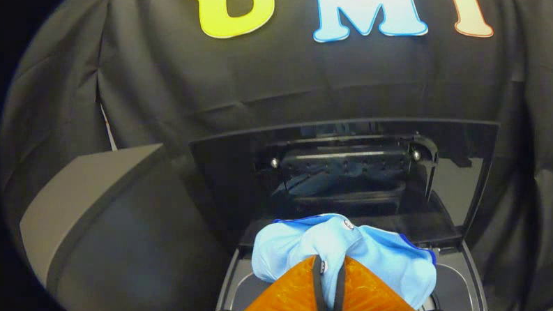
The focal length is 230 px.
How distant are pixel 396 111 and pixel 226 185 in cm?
58.9

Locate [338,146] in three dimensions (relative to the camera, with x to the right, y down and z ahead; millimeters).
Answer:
(61, -11, 219)

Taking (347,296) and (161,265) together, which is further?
(161,265)

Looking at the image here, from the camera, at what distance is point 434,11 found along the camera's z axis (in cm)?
44.4

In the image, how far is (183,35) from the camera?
67.2cm

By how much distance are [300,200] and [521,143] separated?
2.923 feet

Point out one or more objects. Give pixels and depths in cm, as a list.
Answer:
- washing machine (473, 297): 14.3 cm
- crumpled light-blue cloth garment (362, 248): 12.7 cm
- lid (342, 171): 23.1 cm

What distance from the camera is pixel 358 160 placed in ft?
0.717

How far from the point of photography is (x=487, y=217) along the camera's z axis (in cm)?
66.6

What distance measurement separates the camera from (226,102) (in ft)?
2.504

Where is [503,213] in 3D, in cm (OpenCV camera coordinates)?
(93.5, 27.6, 57.0)

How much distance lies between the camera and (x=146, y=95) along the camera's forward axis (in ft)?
2.451

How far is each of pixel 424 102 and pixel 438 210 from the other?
1.747ft

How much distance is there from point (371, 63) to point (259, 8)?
0.428m

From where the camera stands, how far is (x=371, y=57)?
1.901 feet

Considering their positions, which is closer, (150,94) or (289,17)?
(289,17)

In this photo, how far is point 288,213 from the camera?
0.283 meters

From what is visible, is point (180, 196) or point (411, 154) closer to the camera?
point (411, 154)
